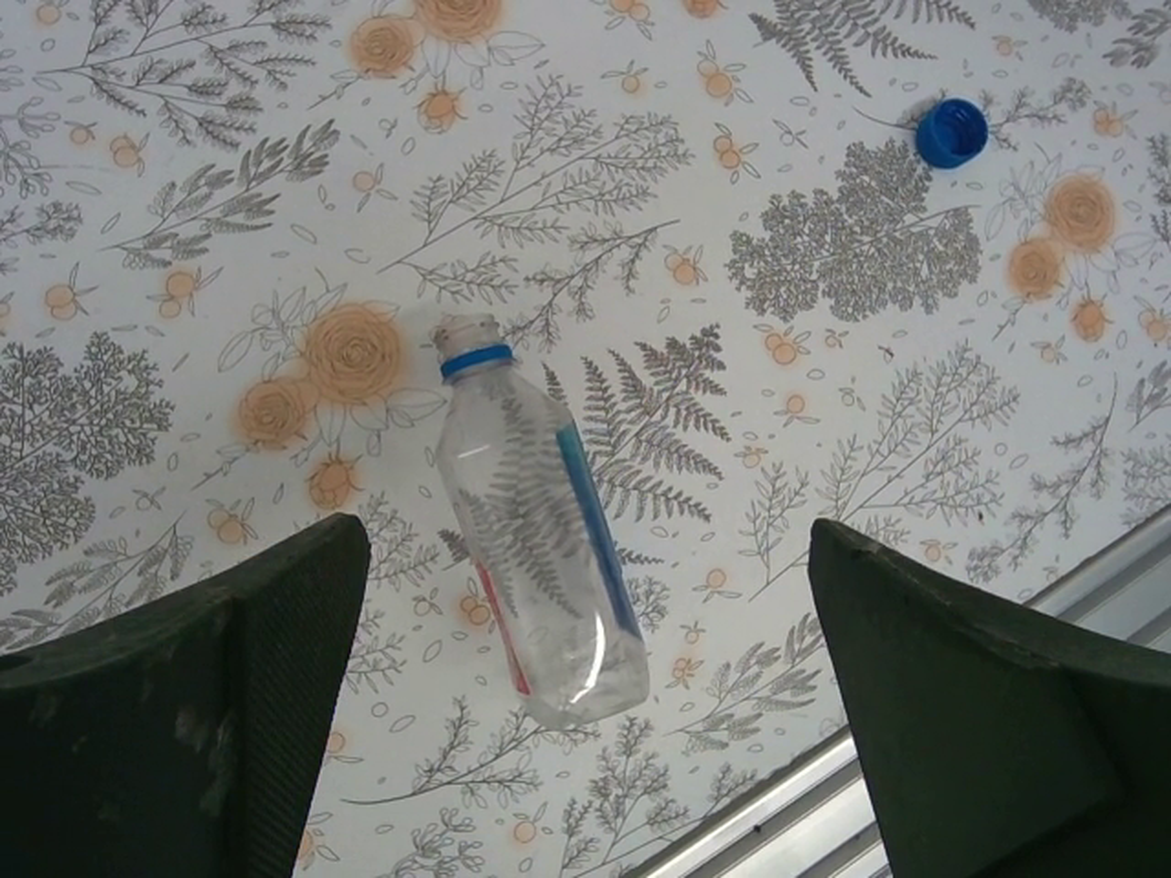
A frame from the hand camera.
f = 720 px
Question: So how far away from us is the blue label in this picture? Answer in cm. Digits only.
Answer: 28.8

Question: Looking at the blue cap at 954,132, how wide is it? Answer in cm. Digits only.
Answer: 3.6

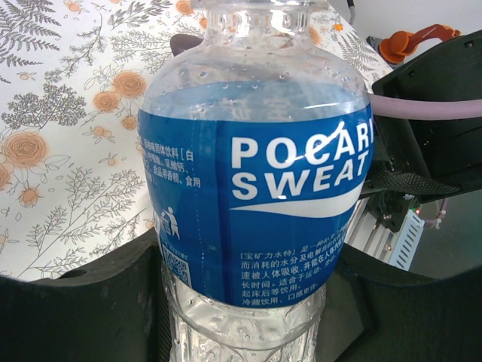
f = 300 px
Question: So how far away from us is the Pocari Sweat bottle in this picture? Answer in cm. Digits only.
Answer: 6.0

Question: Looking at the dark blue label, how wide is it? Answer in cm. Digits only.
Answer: 5.2

